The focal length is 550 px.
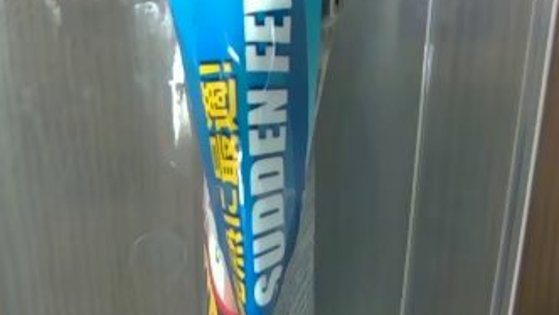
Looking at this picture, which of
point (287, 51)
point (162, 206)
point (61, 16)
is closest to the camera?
point (287, 51)

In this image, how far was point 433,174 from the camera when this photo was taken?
223mm

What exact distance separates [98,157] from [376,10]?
0.110 meters

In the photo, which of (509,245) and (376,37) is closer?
(376,37)

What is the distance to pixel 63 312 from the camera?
18.8 cm

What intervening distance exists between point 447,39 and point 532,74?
4.4cm

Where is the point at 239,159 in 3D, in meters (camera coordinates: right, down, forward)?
(-0.005, 0.000, 0.075)

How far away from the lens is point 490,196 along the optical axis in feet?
0.769

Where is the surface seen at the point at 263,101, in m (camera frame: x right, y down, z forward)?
(-0.002, -0.008, 0.076)

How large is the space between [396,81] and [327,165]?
0.041 meters

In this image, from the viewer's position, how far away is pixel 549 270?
0.838 feet

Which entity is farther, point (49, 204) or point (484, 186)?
point (484, 186)

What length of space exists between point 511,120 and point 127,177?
0.156 metres

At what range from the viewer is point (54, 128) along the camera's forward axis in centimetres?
17.4

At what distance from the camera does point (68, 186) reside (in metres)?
0.179

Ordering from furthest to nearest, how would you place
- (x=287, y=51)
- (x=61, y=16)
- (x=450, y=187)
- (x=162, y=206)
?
1. (x=450, y=187)
2. (x=162, y=206)
3. (x=61, y=16)
4. (x=287, y=51)

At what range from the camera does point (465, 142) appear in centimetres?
22.4

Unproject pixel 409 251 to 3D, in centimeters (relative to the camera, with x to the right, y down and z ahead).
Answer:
(5.4, 3.9, 22.8)

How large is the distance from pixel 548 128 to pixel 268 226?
0.197 metres

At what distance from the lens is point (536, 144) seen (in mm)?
236

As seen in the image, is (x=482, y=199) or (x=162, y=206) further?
(x=482, y=199)

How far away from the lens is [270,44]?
7.6cm

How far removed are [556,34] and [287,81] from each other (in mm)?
190
